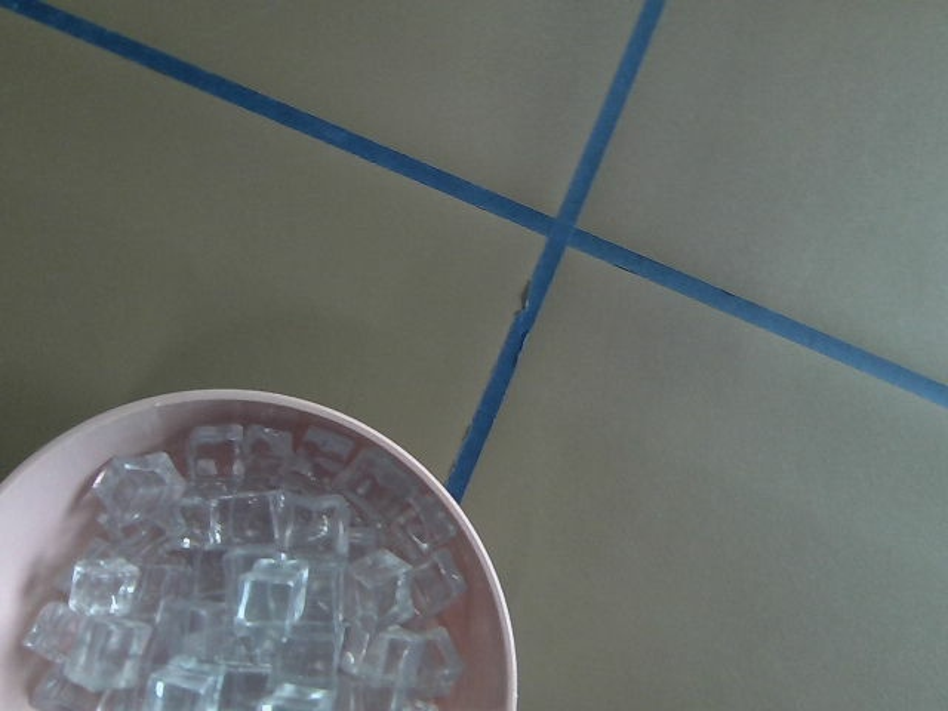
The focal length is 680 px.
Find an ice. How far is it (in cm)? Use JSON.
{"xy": [104, 584], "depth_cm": 26.7}
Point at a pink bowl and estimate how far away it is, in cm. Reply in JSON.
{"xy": [48, 526], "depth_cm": 26.9}
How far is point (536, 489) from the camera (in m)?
0.337
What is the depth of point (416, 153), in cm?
34.3
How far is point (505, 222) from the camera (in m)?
0.343
